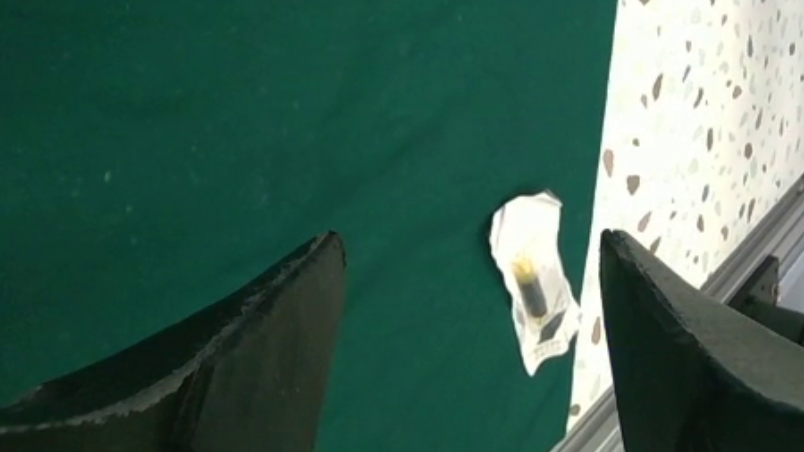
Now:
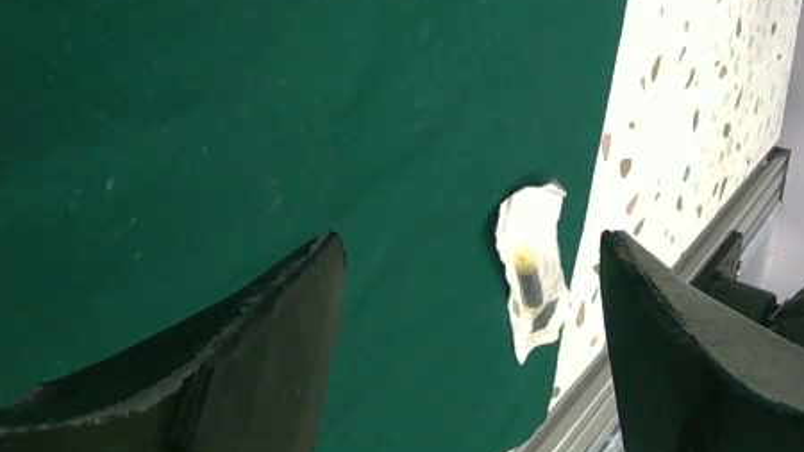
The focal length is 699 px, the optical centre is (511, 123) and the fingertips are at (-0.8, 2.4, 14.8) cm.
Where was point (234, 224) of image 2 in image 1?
[224, 218]
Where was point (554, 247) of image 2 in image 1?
[555, 258]
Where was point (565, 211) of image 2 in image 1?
[565, 223]
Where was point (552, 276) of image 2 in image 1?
[556, 286]
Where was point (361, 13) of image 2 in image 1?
[337, 29]
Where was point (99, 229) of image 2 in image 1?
[98, 216]
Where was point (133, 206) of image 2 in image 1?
[129, 196]
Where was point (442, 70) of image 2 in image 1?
[422, 83]
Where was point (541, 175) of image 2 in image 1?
[535, 185]
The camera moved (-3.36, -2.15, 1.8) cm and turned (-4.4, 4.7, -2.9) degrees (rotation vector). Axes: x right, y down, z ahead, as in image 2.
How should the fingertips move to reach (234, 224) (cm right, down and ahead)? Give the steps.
Match in image 1: (224, 218)
Lens distortion: small
Corrected for the turn = (224, 218) rotated by (4.4, -4.7, 2.9) degrees = (153, 150)
Disparity in x = 153 - 234 = -81 px
Pixels from centre = 153 - 511 = -358 px
Depth = (focal length * move right - pixels from centre * move ahead) / disparity = (699 * (-3.36) - (-358) * 1.8) / (-81) = (-2348.64 - (-644.4)) / (-81) = -1704.24 / (-81) = 21.0 cm
Right of the camera = (x - centre x) * depth / focal length = (234 - 511) * 21.0 / 699 = -8.3 cm
Down from the camera = (y - centre y) * depth / focal length = (224 - 123) * 21.0 / 699 = 3.0 cm
Offset = (right, down, depth) - fingertips = (-8.3, 3.0, 21.0) - (-0.8, 2.4, 14.8) = (-7.5, 0.6, 6.2) cm
Between the fingers? no
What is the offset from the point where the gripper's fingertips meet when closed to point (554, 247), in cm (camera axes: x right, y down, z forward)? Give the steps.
Match in image 1: (555, 258)
Lens distortion: small
Corrected for the turn = (555, 258) rotated by (4.4, -4.7, 2.9) degrees = (492, 203)
Disparity in x = 492 - 554 = -62 px
Pixels from centre = 492 - 511 = -19 px
Depth = (focal length * move right - pixels from centre * move ahead) / disparity = (699 * (-3.36) - (-19) * 1.8) / (-62) = (-2348.64 - (-34.2)) / (-62) = -2314.44 / (-62) = 37.3 cm
Right of the camera = (x - centre x) * depth / focal length = (554 - 511) * 37.3 / 699 = 2.3 cm
Down from the camera = (y - centre y) * depth / focal length = (247 - 123) * 37.3 / 699 = 6.6 cm
Offset = (right, down, depth) - fingertips = (2.3, 6.6, 37.3) - (-0.8, 2.4, 14.8) = (3.1, 4.2, 22.5) cm
Between the fingers? no
